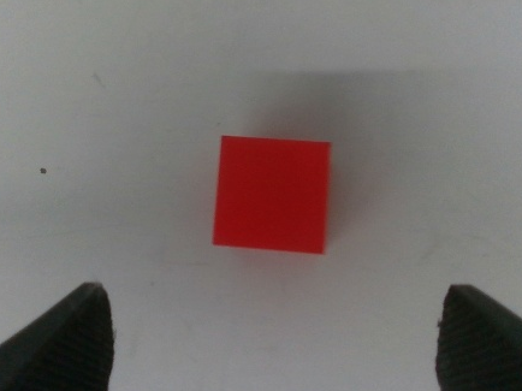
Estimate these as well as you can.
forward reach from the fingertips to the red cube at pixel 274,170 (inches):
5
